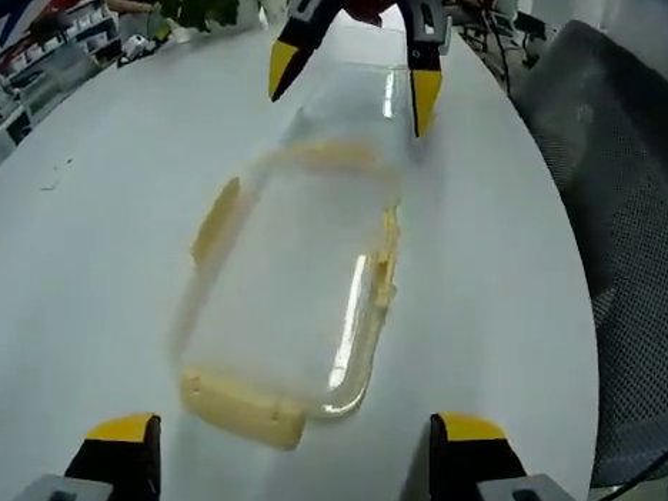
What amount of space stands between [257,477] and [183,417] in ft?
0.165

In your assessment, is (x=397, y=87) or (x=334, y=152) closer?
(x=334, y=152)

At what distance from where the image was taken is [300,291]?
0.166 metres

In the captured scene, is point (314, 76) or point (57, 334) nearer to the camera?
point (57, 334)

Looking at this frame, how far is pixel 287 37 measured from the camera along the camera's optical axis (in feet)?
0.612

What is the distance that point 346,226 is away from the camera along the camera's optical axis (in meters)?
0.191

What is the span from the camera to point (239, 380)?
137mm

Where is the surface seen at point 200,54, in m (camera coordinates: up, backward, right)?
(0.443, -0.521, -0.281)

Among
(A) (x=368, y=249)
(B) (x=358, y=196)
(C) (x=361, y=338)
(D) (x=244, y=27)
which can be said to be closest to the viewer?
(C) (x=361, y=338)

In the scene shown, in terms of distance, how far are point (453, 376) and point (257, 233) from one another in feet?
0.474

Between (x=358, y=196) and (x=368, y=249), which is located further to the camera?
(x=358, y=196)

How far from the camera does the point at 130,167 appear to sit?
0.868 ft

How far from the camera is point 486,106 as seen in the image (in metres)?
0.296

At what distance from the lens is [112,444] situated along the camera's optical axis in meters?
0.062

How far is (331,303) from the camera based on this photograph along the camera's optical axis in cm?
16.1

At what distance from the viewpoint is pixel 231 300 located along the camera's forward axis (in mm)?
165

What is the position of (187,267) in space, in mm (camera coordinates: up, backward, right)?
(-10, -180, -95)

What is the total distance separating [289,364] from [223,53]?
0.608 meters

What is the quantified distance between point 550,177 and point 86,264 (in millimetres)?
413

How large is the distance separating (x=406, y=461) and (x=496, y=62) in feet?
11.297

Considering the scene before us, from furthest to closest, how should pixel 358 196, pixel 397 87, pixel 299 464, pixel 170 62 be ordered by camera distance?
pixel 170 62 → pixel 397 87 → pixel 358 196 → pixel 299 464

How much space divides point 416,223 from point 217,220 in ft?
0.443

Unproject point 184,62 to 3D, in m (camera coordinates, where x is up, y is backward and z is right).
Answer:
(0.420, -0.506, -0.309)
